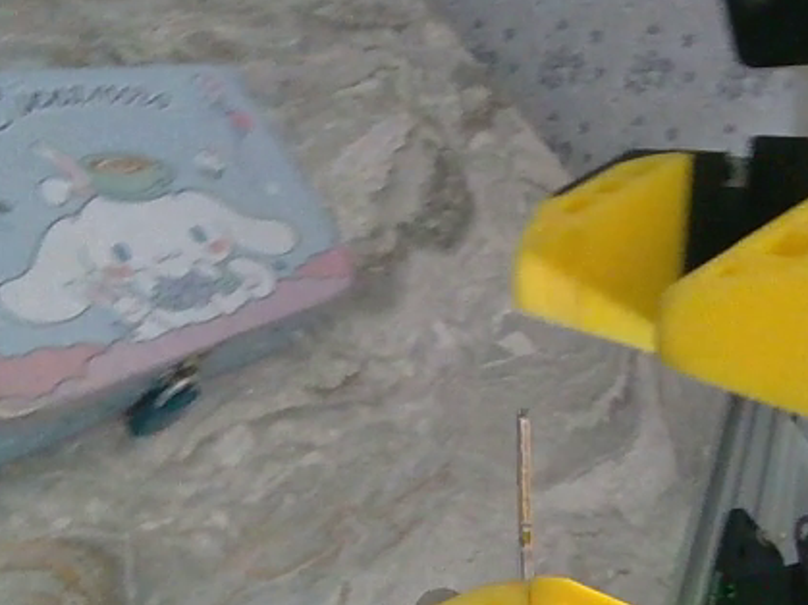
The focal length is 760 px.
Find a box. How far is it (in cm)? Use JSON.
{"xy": [110, 237], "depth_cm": 28.6}
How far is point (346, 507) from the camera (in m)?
0.392
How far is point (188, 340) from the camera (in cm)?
29.0
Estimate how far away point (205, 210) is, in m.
0.321
